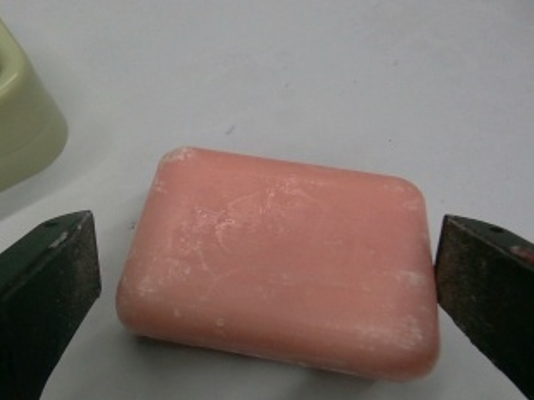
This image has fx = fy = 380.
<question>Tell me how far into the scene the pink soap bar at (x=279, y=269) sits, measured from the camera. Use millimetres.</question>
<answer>79</answer>
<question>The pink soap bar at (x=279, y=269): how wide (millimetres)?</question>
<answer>46</answer>
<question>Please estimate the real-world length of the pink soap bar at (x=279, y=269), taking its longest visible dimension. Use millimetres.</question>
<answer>67</answer>
